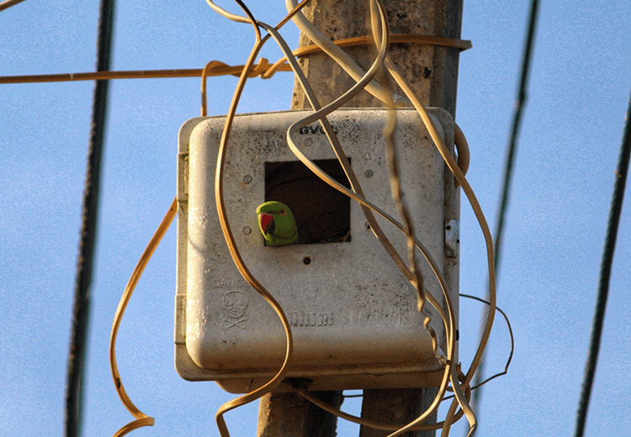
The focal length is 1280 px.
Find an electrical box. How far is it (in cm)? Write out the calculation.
Location: (324, 262)
Edge pixels: (195, 378), (442, 111)
Apparent size = √((442 - 195)² + (378 - 111)²) = 364 px
True size ≈ 36.0 cm
Depth = focal length × true size / apparent size = 1280 × 36.0 / 364 = 126.6 cm
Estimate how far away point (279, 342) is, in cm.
124.1
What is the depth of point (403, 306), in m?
1.234
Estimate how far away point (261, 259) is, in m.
1.268
